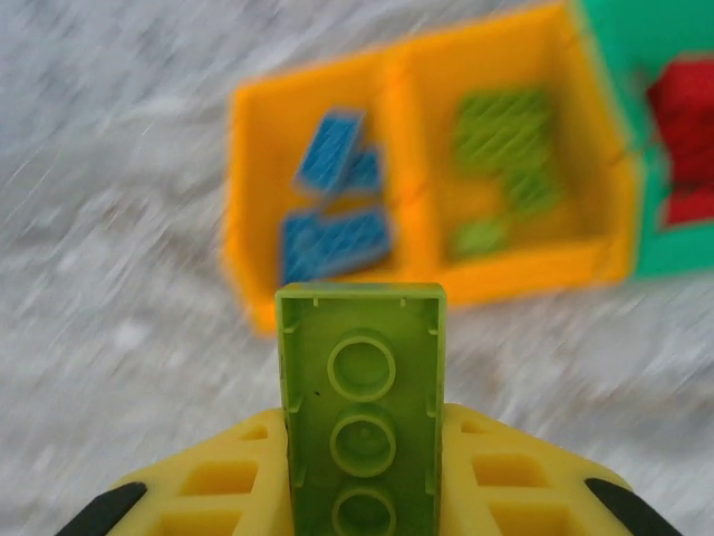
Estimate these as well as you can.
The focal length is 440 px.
**Cropping slivers off the image's lower edge, which object is lost sooner, the studs-up blue lego at (324, 246) or the lime green lego at (360, 345)?
A. the lime green lego
B. the studs-up blue lego**
A. the lime green lego

**Imagine walking toward the camera from a point far beyond both objects along its line of sight. Which would you reach first, the studs-up blue lego at (324, 246) or the lime green lego at (360, 345)?
A. the lime green lego
B. the studs-up blue lego**
B. the studs-up blue lego

